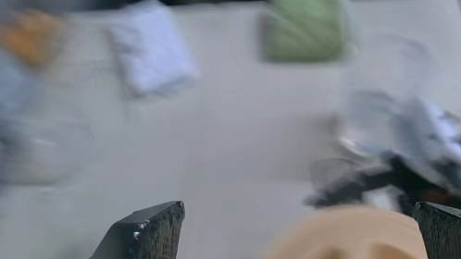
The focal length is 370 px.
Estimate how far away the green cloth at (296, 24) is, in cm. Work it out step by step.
Real size ≈ 11.6 cm
Edge pixels: (267, 24), (346, 24)
Size in pixels = 346 - 267 = 79 px
Distance = focal length * real size / size in pixels = 370 * 11.6 / 79 = 54.3 cm
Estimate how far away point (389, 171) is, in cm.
29.2
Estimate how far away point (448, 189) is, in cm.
25.2
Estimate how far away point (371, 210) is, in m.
0.211
